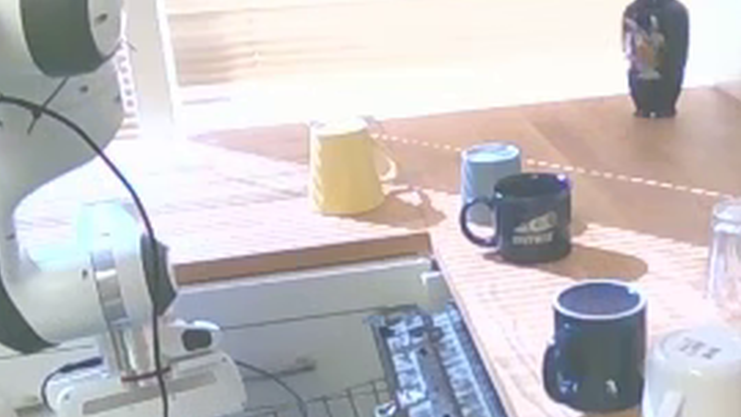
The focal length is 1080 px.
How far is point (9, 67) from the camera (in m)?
0.725
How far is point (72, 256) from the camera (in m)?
1.035
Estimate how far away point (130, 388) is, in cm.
115.6
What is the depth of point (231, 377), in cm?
118.8
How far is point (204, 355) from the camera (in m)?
1.172
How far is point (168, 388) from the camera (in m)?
1.171
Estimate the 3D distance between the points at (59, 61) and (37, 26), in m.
0.031
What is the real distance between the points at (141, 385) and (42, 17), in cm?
55.4
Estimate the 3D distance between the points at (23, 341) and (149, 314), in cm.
11.7
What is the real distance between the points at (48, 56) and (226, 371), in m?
0.538
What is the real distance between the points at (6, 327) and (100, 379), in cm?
15.2
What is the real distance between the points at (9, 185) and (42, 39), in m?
0.249
